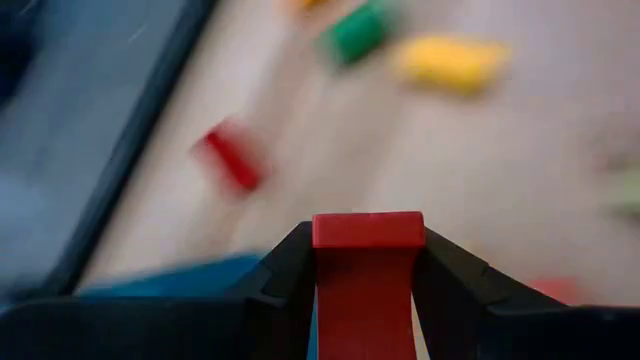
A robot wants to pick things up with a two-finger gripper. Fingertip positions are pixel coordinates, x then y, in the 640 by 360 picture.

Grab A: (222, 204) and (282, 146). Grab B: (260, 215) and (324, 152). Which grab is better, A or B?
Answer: A

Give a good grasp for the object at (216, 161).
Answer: [[218, 182], [260, 138]]

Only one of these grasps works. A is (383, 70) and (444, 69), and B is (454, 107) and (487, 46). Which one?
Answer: B

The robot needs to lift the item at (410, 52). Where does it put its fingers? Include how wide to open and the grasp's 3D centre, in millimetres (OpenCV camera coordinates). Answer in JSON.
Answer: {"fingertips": [[389, 77], [515, 62]], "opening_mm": 88, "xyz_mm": [94, -85, 241]}

